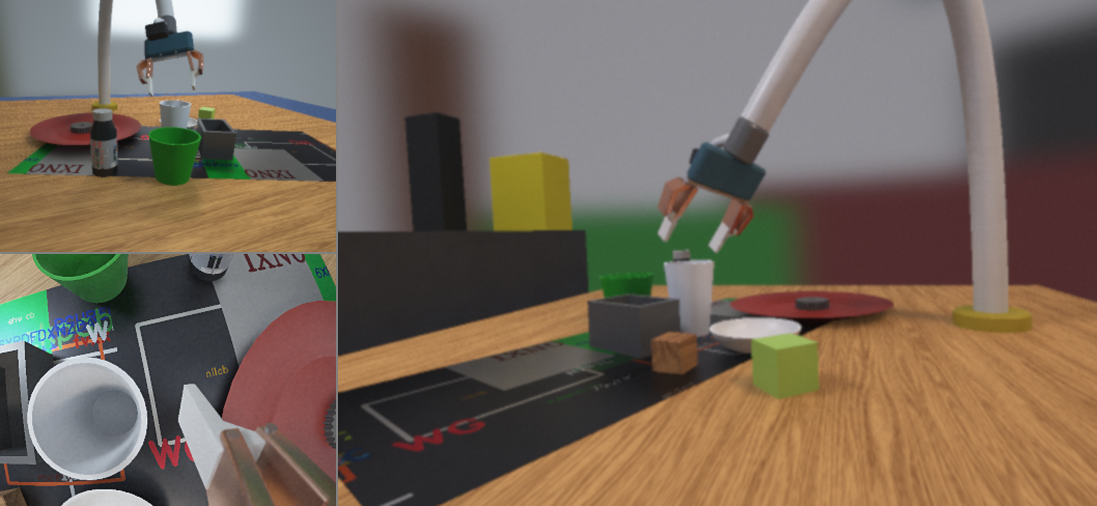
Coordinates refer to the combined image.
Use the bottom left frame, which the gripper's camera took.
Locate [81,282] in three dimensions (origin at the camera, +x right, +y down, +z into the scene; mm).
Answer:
(-63, -72, 165)

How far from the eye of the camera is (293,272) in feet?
0.80

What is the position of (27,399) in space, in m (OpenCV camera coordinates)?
(-0.104, 0.018, 0.165)

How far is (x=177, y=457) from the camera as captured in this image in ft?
0.73

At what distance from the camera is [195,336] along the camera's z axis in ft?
0.77

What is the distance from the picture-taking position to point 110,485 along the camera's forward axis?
218 mm

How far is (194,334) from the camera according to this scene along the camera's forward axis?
233 millimetres

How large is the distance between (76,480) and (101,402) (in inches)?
3.25

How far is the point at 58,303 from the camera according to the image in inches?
9.14

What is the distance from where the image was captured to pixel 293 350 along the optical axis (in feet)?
0.74

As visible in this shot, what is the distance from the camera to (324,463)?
0.727 feet
